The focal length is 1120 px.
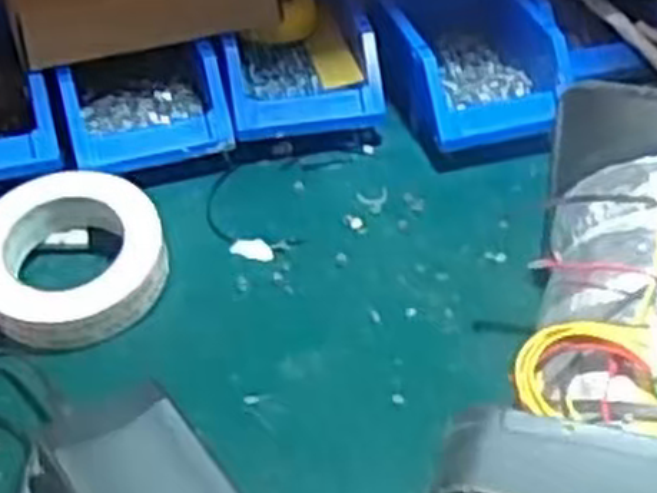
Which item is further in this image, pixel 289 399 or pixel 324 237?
pixel 324 237

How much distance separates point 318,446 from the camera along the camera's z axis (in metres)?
0.641

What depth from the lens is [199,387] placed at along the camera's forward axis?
67.1 cm

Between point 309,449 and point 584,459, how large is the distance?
0.777 feet

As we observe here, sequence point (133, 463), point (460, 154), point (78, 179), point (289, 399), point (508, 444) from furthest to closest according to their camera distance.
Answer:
1. point (460, 154)
2. point (78, 179)
3. point (289, 399)
4. point (133, 463)
5. point (508, 444)

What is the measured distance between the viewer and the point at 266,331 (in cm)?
71.1

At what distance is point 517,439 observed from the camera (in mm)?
439

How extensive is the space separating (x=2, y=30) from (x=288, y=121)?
0.776 ft

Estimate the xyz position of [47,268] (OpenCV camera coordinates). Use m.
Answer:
(-0.184, 0.014, 0.748)

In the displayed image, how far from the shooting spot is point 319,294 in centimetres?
73.8

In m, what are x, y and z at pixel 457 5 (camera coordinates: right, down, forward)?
(0.104, -0.195, 0.897)

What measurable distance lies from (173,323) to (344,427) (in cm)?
13.4

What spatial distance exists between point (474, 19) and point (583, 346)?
0.448 meters

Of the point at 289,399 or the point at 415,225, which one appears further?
the point at 415,225

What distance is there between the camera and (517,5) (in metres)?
0.886

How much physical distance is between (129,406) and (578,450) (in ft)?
0.881

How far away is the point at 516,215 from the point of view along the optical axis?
789mm

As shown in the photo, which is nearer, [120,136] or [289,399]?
[289,399]

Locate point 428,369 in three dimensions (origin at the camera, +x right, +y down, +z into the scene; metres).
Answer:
(0.061, 0.075, 0.687)

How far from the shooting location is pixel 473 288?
0.737 m

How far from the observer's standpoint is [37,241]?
73.6 cm

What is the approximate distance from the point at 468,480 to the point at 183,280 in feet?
1.156

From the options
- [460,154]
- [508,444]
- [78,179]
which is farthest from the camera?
[460,154]
